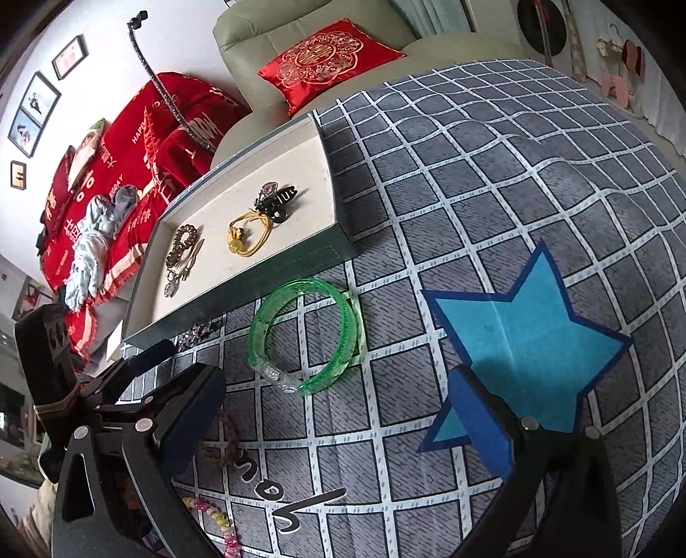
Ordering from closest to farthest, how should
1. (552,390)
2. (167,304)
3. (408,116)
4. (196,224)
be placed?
1. (552,390)
2. (408,116)
3. (167,304)
4. (196,224)

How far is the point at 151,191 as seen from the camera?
1.044 meters

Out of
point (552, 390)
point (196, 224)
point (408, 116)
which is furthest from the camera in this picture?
point (196, 224)

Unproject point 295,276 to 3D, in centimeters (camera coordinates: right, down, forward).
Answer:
(-2.8, -1.2, 18.4)

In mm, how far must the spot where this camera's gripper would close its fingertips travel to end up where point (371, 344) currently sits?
26

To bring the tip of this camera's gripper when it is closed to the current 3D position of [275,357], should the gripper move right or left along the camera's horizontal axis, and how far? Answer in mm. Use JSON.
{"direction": "left", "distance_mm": 42}

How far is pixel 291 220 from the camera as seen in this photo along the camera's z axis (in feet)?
0.732

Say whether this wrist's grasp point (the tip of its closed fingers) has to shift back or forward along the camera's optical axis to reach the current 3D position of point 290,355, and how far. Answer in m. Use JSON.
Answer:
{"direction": "forward", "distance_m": 0.037}

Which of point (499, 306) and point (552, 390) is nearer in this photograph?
point (552, 390)

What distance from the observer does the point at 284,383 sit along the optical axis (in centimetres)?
14.3

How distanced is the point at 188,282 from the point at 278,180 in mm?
151

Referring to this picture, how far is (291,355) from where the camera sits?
16.6 cm

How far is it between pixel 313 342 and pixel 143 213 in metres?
1.162

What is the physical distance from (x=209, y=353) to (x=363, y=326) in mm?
136

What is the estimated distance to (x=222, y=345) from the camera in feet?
0.650

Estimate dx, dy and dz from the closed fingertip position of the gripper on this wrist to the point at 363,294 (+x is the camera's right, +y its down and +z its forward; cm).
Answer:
(1.6, -3.6, 3.3)

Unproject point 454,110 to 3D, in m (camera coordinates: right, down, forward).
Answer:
(0.122, -0.188, 0.203)

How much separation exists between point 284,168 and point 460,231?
21.3 cm

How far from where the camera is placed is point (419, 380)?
126 mm

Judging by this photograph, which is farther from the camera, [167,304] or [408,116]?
[167,304]

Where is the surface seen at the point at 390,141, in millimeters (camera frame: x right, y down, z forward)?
(52, -145, 219)

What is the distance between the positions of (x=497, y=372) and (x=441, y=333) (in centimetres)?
3.7

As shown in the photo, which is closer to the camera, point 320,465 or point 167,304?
point 320,465

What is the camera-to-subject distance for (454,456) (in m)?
0.100

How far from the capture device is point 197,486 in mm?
149

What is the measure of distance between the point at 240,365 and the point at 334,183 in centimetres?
15.0

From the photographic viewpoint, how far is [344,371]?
0.146m
